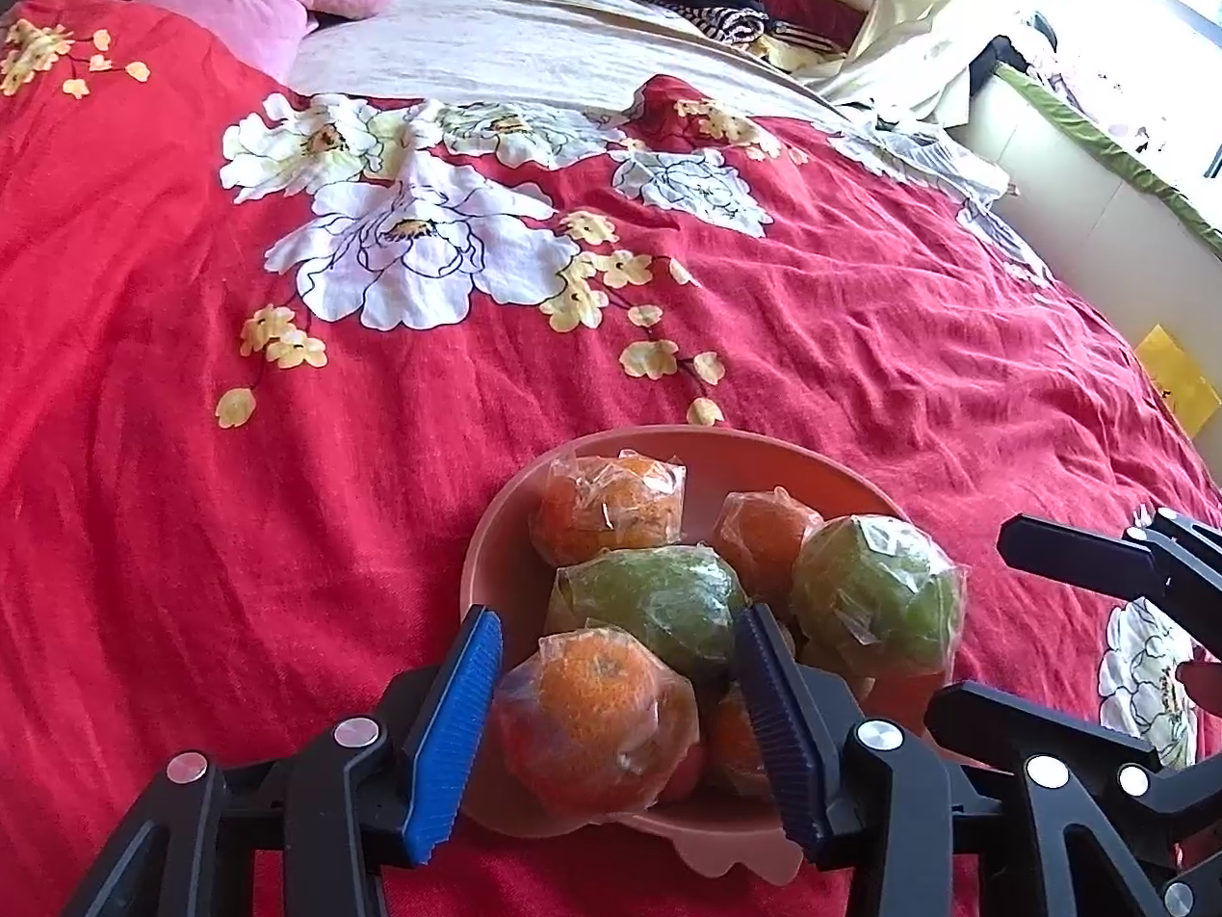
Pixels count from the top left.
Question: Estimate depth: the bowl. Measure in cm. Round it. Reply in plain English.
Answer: Estimated at 13 cm.

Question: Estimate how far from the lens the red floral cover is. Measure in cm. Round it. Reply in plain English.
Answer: 19 cm.

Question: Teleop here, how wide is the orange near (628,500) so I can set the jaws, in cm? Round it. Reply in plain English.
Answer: Roughly 3 cm.

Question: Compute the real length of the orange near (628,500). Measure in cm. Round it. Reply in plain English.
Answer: close to 4 cm

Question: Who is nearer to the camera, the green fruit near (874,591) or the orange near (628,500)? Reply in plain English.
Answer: The green fruit, I think.

